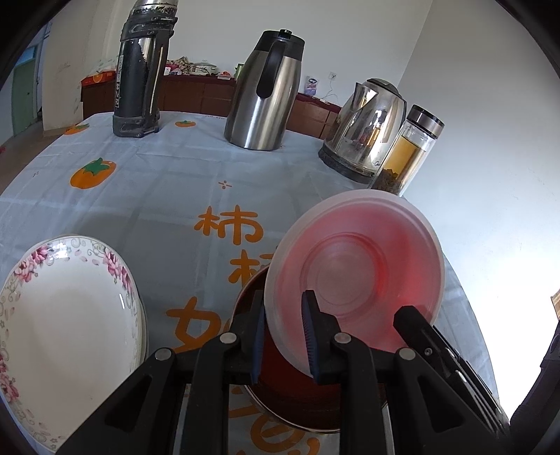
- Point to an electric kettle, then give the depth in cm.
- column 364, row 130, 40 cm
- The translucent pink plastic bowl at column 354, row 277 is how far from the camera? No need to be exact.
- 16 cm.
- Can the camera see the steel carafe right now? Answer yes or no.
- Yes.
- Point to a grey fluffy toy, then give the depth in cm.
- Can't see any grey fluffy toy.
